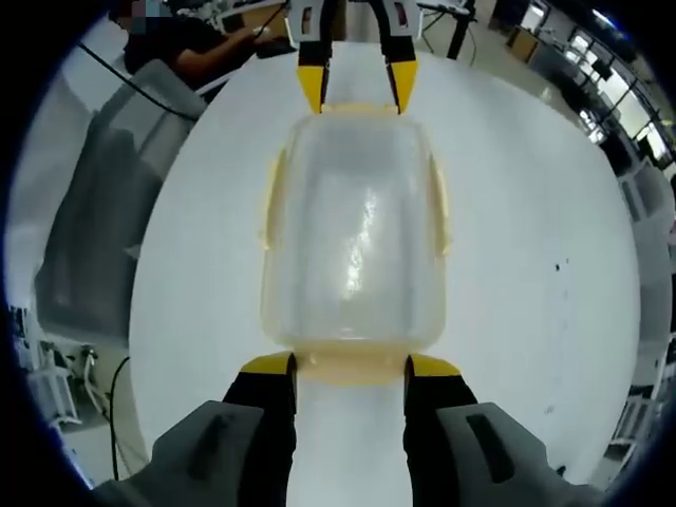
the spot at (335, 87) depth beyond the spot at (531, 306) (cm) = 8.4
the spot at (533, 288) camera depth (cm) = 20.0
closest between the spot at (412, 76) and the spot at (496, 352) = spot at (412, 76)
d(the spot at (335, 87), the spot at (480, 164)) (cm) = 24.5
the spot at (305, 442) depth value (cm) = 16.3
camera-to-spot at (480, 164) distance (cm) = 24.1
